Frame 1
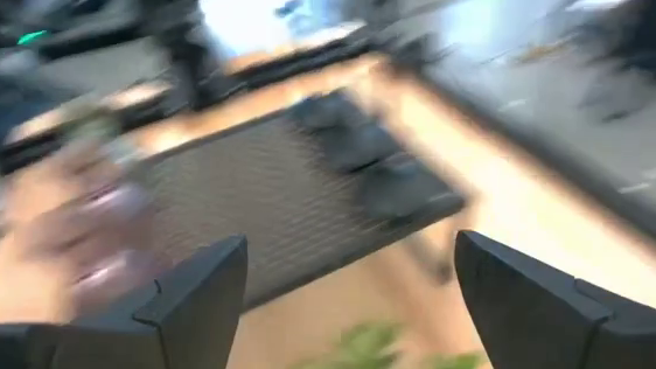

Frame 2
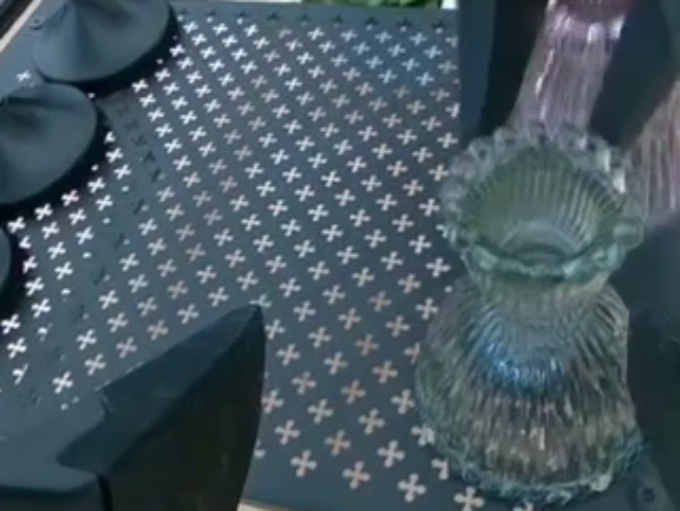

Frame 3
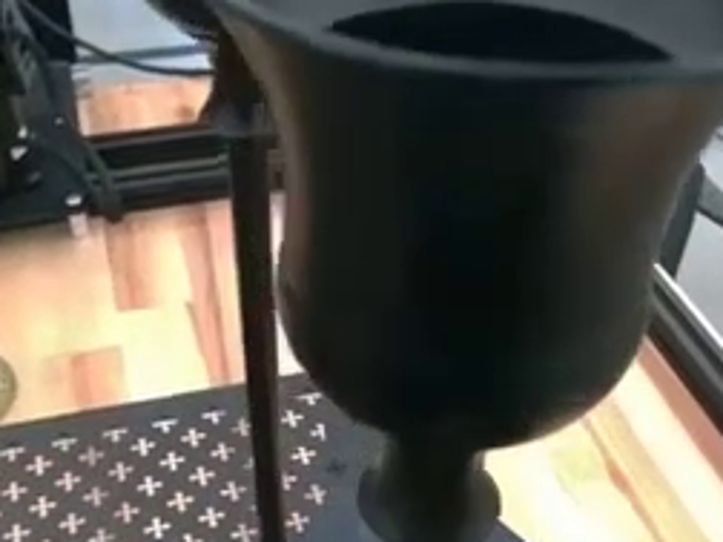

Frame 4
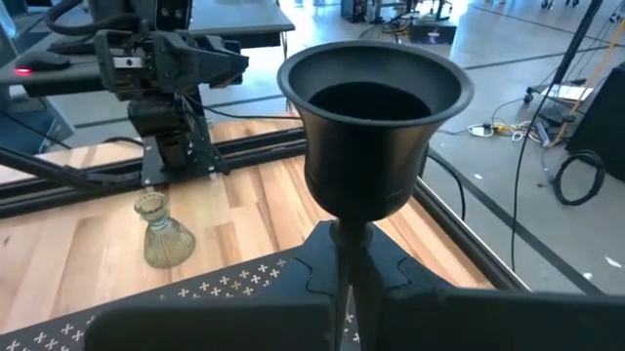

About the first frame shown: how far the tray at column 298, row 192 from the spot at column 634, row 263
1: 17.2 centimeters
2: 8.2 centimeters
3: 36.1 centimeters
3
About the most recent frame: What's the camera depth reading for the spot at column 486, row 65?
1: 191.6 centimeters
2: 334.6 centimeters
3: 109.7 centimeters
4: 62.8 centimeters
2
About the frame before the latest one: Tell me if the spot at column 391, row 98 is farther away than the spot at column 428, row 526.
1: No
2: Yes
1
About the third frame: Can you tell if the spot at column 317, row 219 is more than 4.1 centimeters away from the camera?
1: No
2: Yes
2
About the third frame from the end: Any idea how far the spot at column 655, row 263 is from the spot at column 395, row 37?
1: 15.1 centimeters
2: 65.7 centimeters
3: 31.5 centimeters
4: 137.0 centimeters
1
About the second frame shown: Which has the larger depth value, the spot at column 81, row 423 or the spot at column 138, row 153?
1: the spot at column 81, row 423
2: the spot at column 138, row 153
2
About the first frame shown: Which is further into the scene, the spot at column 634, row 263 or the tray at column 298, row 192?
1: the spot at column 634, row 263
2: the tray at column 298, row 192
1
